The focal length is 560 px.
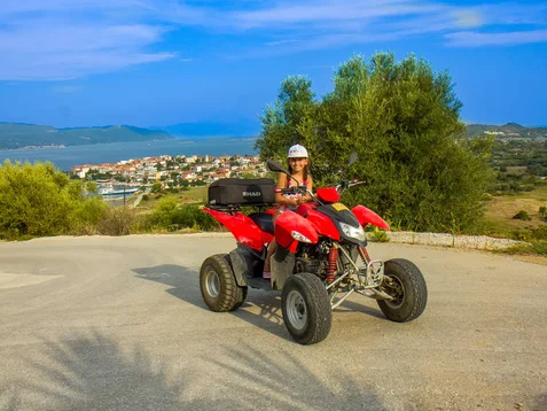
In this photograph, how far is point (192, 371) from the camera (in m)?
4.69

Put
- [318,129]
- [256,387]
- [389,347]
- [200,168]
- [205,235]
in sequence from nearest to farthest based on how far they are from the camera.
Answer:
[256,387]
[389,347]
[205,235]
[318,129]
[200,168]

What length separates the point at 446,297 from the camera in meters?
7.08

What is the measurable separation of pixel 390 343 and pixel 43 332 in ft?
12.0

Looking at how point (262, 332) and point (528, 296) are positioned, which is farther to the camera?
point (528, 296)

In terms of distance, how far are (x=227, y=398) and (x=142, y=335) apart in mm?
2022

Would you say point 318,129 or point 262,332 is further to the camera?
point 318,129

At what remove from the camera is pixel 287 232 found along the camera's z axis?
19.0 ft

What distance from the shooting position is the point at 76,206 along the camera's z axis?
22.8 m

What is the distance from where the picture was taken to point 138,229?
65.4ft

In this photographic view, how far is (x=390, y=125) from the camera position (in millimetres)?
17070

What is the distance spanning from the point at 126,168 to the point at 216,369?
3715cm

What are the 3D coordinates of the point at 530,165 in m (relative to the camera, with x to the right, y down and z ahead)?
(17.75, -2.74, 39.70)

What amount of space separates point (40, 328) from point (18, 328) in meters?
0.26

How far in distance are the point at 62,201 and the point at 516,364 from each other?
771 inches

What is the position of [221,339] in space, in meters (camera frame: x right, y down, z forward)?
(-0.52, 1.34, 5.66)

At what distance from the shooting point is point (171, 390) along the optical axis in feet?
14.0

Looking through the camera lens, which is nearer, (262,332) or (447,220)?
(262,332)

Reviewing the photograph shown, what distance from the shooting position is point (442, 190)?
1687 cm

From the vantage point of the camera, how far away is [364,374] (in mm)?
4516

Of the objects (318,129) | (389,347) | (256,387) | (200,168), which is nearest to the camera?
(256,387)

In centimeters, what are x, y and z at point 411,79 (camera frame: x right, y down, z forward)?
(429, -392, 1774)

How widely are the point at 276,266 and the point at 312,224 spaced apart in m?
0.83
